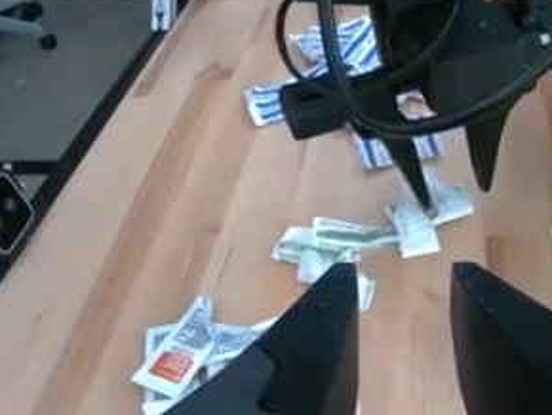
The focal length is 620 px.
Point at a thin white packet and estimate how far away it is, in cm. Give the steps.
Position in the image: (174, 364)
Opposite edges: (154, 388), (212, 318)
Apparent span = sqrt((212 - 154)^2 + (388 - 318)^2) = 91 px
Real span ≈ 4.9 cm
Depth = focal length * real span / apparent span = 620 * 4.9 / 91 = 33.4 cm
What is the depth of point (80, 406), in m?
0.334
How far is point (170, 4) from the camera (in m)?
0.671
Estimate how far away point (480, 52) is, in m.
0.291
